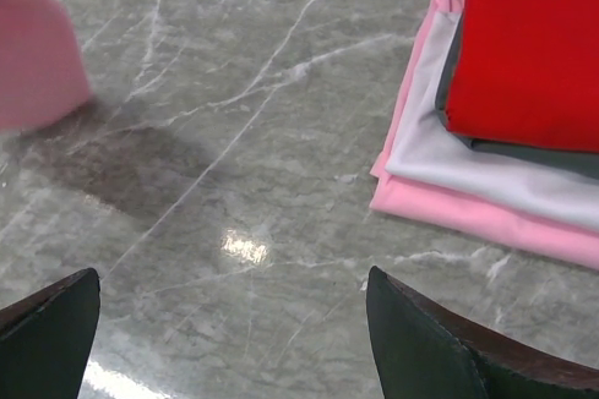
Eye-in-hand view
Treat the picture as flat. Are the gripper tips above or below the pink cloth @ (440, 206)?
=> Below.
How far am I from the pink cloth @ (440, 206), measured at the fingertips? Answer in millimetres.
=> 231 mm.
